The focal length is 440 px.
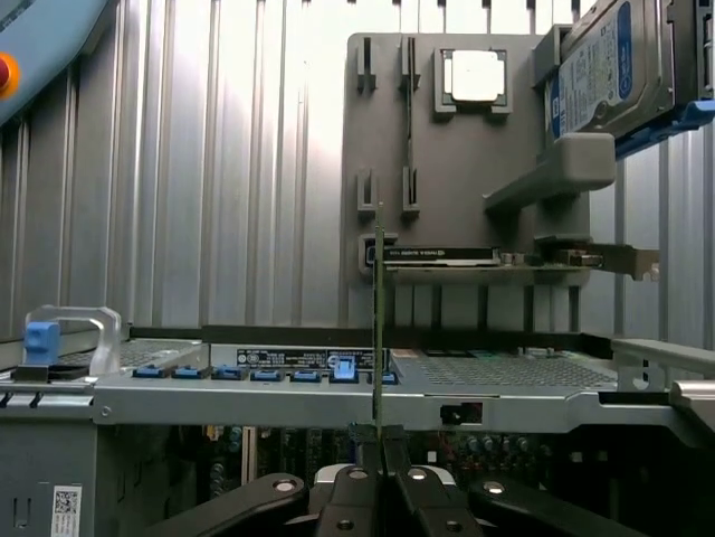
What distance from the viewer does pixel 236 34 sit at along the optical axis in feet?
1.254

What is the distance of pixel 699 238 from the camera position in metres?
0.384

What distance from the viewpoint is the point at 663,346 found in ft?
0.936

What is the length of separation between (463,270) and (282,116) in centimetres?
20.7

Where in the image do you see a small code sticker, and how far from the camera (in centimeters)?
[66, 505], 20.7 centimeters

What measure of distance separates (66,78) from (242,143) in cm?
16.4

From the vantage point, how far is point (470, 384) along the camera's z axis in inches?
9.18

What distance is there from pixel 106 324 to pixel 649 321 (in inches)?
16.40

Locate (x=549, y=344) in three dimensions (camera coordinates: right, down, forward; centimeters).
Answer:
(15.8, 5.8, 35.9)

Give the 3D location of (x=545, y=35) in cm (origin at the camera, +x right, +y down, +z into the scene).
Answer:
(16.7, -21.1, 38.5)

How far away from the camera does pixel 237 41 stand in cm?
38.2

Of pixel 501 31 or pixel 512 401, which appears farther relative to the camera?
pixel 501 31

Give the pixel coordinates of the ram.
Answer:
(379, 324)

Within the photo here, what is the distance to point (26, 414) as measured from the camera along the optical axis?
204 millimetres

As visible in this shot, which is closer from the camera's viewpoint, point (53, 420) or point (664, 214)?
point (53, 420)

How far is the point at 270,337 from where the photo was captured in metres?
0.357

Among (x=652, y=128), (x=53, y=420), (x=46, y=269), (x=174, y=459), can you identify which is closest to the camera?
(x=53, y=420)

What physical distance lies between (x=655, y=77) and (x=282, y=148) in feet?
0.877

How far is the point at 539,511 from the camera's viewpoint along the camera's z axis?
0.083m
